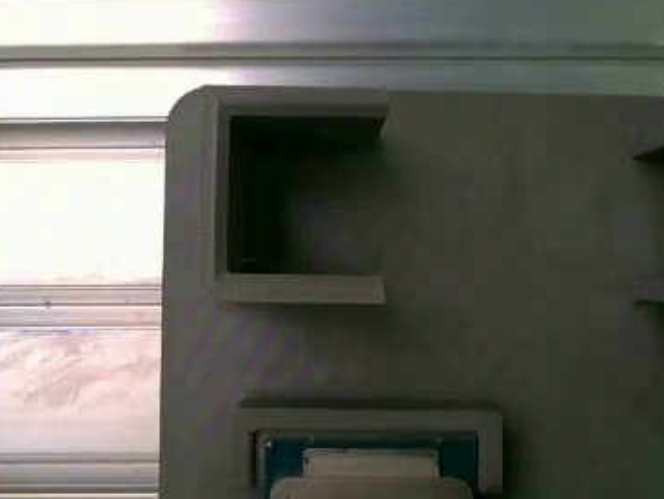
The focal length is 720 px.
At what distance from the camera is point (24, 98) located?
0.561 feet

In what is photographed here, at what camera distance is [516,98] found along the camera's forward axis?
0.546 ft

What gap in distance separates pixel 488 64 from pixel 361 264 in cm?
5.7

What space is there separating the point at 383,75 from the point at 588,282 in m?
0.068

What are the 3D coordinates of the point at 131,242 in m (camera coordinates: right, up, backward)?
(-0.047, 0.002, -0.170)

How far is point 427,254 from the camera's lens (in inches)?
6.51

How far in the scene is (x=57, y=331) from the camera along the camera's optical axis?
170 millimetres

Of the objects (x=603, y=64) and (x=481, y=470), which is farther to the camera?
(x=603, y=64)

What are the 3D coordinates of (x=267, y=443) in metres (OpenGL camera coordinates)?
(-0.013, -0.041, -0.151)

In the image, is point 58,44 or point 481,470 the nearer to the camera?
point 481,470

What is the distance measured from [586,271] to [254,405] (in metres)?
0.081

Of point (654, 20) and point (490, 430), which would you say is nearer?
point (490, 430)

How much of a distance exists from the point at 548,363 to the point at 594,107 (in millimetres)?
60

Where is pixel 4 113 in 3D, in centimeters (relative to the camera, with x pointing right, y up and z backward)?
(-7.8, 3.3, -17.1)

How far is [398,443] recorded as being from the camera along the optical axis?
153mm

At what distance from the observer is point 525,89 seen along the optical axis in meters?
0.173

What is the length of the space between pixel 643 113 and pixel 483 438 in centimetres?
8.3

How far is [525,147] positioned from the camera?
166mm

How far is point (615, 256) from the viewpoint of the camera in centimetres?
16.6

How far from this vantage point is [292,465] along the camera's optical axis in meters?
0.150

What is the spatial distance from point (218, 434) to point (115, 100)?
0.082 metres
